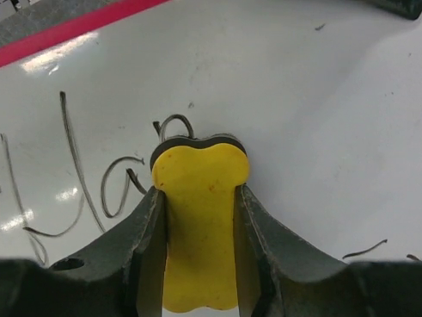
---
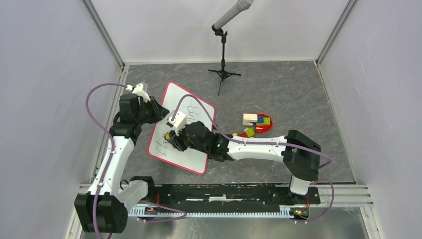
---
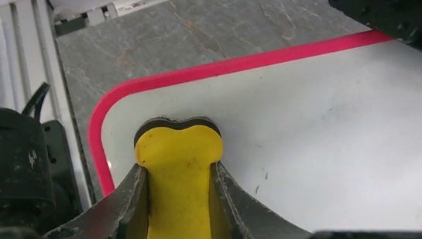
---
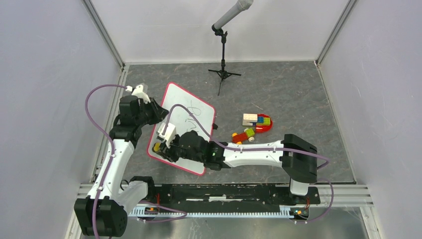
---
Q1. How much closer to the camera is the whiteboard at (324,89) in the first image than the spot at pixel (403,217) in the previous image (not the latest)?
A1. 2.5 centimeters

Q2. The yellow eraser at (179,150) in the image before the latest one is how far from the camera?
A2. 13.6 centimeters

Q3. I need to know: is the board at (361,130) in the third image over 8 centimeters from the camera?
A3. Yes

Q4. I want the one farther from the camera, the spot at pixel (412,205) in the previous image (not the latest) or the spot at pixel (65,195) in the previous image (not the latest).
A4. The spot at pixel (65,195) in the previous image (not the latest)

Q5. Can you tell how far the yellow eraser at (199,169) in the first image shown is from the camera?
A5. 13.7 centimeters

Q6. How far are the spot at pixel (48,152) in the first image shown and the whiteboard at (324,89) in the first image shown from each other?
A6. 11.4 centimeters

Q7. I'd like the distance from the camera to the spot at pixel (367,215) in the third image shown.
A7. 17.7 centimeters

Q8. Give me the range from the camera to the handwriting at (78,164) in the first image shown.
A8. 14.5 centimeters

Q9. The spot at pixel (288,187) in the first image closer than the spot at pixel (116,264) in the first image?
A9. No

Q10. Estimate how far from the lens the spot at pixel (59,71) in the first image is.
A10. 13.3 centimeters

